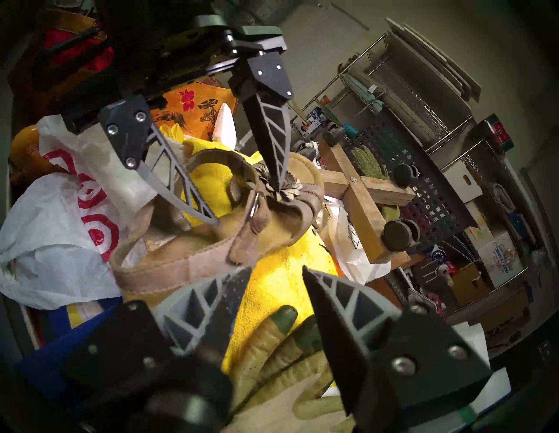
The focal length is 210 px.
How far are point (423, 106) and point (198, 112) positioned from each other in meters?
2.259

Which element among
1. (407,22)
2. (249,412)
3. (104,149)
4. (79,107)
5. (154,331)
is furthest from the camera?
(407,22)

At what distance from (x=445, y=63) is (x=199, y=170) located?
227.8 centimetres

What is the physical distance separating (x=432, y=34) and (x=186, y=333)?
3168 millimetres

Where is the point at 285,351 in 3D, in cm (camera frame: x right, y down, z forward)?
(0.8, 11.7, 16.8)

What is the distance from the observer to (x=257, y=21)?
2.771m

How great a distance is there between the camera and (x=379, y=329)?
0.210ft

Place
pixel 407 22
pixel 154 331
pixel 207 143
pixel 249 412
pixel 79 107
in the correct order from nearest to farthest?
pixel 154 331
pixel 79 107
pixel 249 412
pixel 207 143
pixel 407 22

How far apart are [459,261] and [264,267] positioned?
2.163 meters

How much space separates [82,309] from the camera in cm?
13.0

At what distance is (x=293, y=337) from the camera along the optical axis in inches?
6.79

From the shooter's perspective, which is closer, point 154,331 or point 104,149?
point 154,331

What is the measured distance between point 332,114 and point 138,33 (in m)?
2.513

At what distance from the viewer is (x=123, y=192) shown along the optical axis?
16.2cm

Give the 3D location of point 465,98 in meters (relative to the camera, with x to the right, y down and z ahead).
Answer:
(1.713, -1.021, 1.554)

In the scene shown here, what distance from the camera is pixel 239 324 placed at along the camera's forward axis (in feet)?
0.576

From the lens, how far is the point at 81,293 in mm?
115

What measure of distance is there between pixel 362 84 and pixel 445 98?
0.860 metres

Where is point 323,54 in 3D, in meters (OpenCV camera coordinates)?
(0.632, -2.102, 2.604)

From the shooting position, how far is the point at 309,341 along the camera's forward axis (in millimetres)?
167

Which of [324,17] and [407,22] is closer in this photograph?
[407,22]

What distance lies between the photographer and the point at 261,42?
13.0cm
